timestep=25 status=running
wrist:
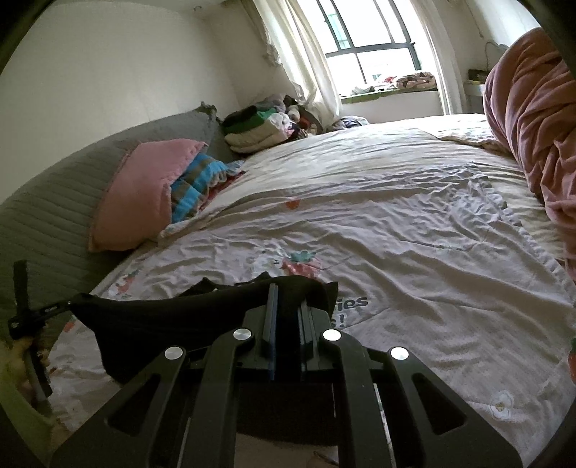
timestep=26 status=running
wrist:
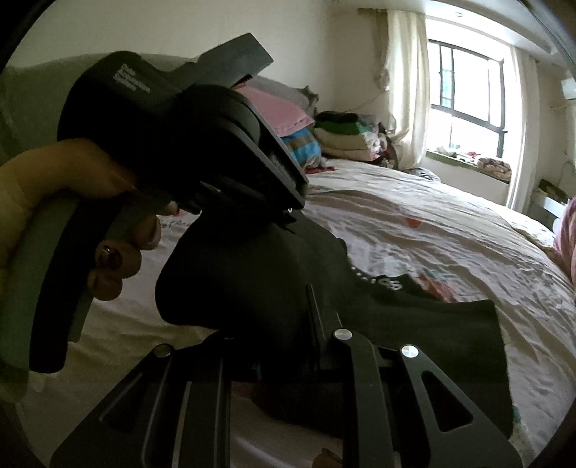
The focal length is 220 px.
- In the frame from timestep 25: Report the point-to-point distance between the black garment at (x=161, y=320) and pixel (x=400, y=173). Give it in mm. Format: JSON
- {"result_mm": 623}
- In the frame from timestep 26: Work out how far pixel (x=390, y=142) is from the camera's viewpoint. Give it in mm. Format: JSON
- {"result_mm": 2076}
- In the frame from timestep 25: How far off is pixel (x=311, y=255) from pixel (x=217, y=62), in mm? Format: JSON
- {"result_mm": 2920}
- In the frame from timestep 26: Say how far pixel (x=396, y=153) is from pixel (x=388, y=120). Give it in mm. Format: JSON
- {"result_mm": 447}
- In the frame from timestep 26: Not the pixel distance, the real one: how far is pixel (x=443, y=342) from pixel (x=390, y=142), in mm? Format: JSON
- {"result_mm": 2420}
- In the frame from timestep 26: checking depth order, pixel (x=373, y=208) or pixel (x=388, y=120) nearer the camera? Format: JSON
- {"result": "pixel (x=373, y=208)"}
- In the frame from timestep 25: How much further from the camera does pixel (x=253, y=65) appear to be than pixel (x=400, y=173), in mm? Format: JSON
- {"result_mm": 1555}
